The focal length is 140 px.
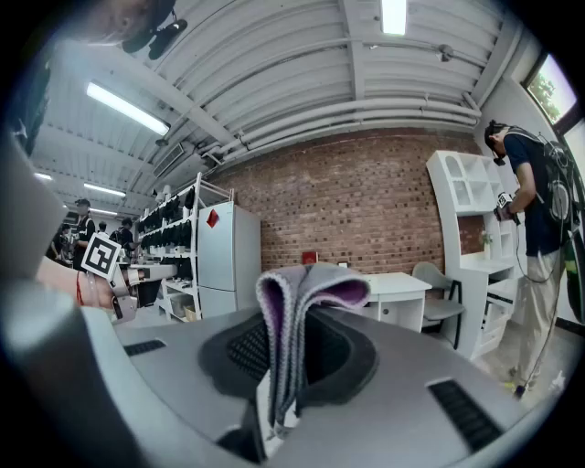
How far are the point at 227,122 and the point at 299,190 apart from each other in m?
1.60

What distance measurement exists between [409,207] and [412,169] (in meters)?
0.49

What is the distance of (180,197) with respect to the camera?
5.269ft

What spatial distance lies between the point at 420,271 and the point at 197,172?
370.5 cm

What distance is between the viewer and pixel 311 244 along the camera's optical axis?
157.3 cm

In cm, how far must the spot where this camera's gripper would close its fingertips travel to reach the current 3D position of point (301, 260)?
150.9

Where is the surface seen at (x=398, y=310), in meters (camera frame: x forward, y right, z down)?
(1.130, 1.073, 0.780)

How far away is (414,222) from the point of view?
3.979ft

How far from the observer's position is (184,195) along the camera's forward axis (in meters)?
1.55

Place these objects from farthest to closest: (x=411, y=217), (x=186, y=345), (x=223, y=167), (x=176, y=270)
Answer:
(x=223, y=167) → (x=176, y=270) → (x=411, y=217) → (x=186, y=345)

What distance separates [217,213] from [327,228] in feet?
3.92

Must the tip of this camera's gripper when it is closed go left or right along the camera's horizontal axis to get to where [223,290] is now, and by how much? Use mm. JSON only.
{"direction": "left", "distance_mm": 683}

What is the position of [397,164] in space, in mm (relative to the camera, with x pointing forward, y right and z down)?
(1315, 1218, -840)

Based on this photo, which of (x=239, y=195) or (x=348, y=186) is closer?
(x=348, y=186)

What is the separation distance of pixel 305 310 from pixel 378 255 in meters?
1.52

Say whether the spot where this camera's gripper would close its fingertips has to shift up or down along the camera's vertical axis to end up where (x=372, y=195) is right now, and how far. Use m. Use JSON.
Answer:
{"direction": "up", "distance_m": 0.505}

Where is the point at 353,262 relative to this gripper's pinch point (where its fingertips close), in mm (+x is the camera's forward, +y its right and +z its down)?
(1292, 633, 241)

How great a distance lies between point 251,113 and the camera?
1569 mm

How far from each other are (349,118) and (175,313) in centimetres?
337.3

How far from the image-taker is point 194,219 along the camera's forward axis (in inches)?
53.26

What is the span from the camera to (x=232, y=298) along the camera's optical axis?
3.815 feet

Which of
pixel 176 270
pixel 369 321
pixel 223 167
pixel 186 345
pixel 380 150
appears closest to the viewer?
pixel 186 345

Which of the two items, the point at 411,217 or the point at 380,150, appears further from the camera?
the point at 380,150

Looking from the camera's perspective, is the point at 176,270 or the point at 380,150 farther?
the point at 176,270

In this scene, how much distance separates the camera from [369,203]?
4.586ft

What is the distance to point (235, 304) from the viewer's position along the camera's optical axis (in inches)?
45.20

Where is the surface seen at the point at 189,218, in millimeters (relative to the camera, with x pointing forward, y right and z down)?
(1385, -1237, -205)
